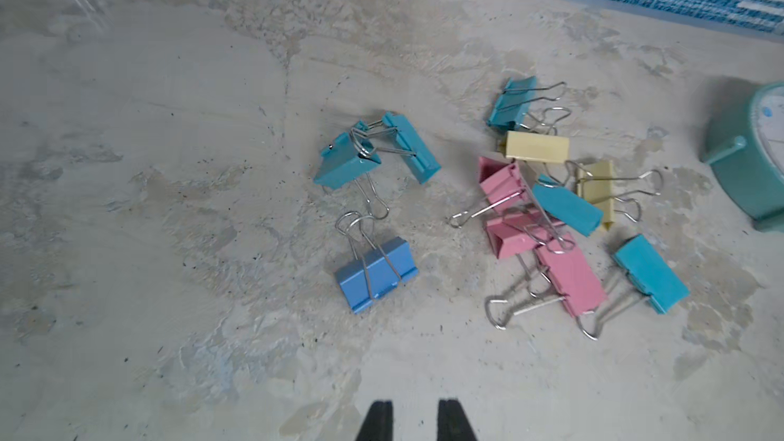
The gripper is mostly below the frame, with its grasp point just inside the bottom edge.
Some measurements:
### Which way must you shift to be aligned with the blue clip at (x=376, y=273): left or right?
Left, as far as I can tell.

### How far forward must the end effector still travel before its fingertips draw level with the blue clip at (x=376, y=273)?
Roughly 12.9 cm ahead of the tips.

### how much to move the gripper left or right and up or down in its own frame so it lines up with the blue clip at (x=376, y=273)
Go 2.7 cm to the left and 4.7 cm down.

